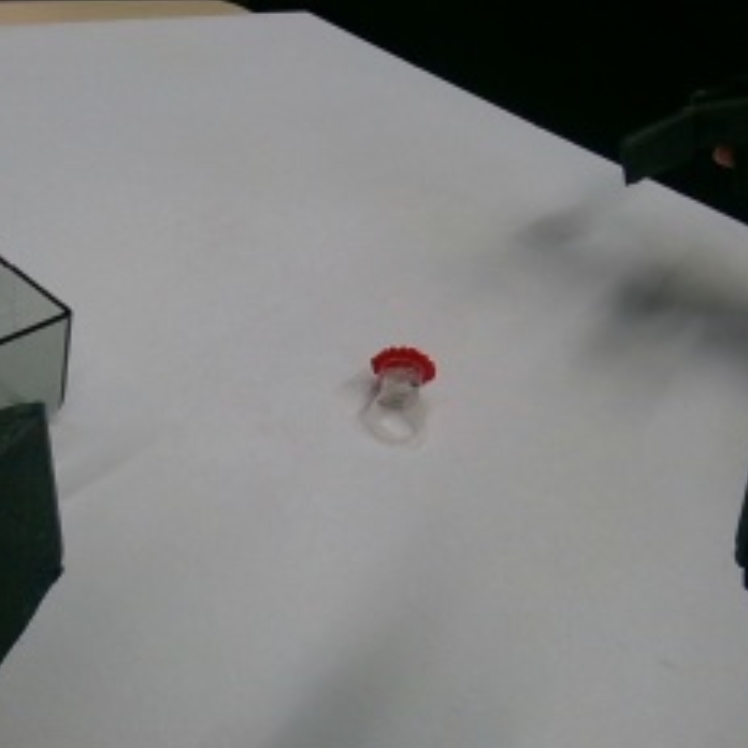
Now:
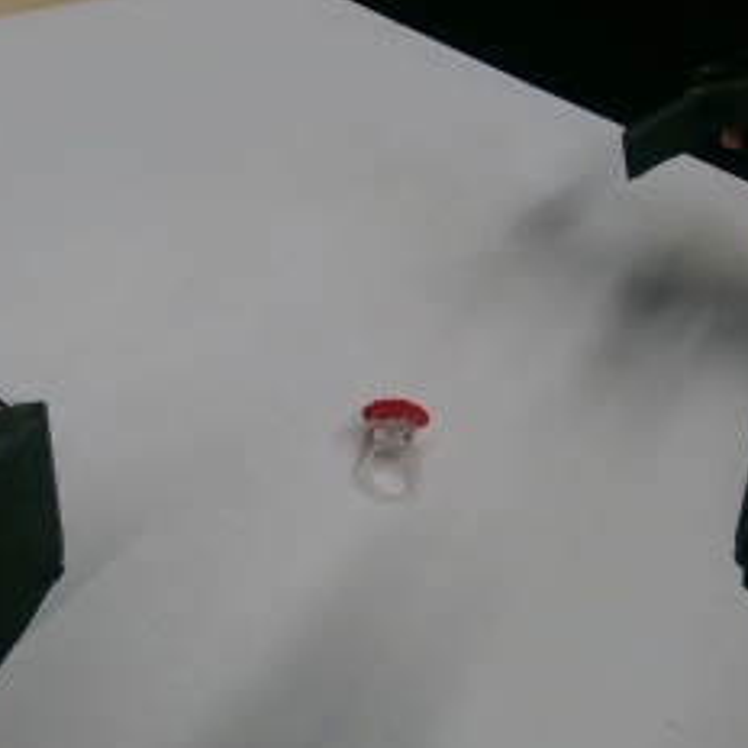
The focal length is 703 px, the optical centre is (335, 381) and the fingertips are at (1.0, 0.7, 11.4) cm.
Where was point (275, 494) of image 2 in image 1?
[284, 427]
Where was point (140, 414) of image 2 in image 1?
[157, 345]
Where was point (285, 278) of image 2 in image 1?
[299, 250]
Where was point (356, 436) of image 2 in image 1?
[363, 388]
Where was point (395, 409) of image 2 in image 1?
[403, 358]
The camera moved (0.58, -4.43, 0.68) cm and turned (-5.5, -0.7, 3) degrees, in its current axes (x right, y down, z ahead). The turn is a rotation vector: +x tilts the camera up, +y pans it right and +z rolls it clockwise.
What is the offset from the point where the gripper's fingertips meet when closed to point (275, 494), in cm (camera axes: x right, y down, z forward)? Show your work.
Same point in image 1: (284, 427)
Lens distortion: small
Without the rotation = (284, 427) rotated by (5.5, 0.7, -3) degrees = (293, 362)
Parallax in y = 362 - 494 = -132 px
Pixels from centre = 362 - 381 = -19 px
Depth = (focal length · move down - pixels from centre · move ahead) / parallax = (703 · (-4.43) - (-19) · 0.68) / (-132) = (-3114.29 - (-12.92)) / (-132) = -3101.37 / (-132) = 23.5 cm
Right of the camera = (x - centre x) · depth / focal length = (275 - 335) · 23.5 / 703 = -2.0 cm
Down from the camera = (y - centre y) · depth / focal length = (494 - 381) · 23.5 / 703 = 3.8 cm
From the fingertips = (right, down, depth) - fingertips = (-2.0, 3.8, 23.5) - (1.0, 0.7, 11.4) = (-3.0, 3.1, 12.1) cm
Between the fingers? no
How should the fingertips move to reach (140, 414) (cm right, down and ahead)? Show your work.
Same point in image 1: (157, 345)
Lens distortion: small
Without the rotation = (157, 345) rotated by (5.5, 0.7, -3) degrees = (161, 286)
Parallax in y = 286 - 414 = -128 px
Pixels from centre = 286 - 381 = -95 px
Depth = (focal length · move down - pixels from centre · move ahead) / parallax = (703 · (-4.43) - (-95) · 0.68) / (-128) = (-3114.29 - (-64.6)) / (-128) = -3049.69 / (-128) = 23.8 cm
Right of the camera = (x - centre x) · depth / focal length = (140 - 335) · 23.8 / 703 = -6.6 cm
Down from the camera = (y - centre y) · depth / focal length = (414 - 381) · 23.8 / 703 = 1.1 cm
From the fingertips = (right, down, depth) - fingertips = (-6.6, 1.1, 23.8) - (1.0, 0.7, 11.4) = (-7.6, 0.4, 12.4) cm
Between the fingers? no
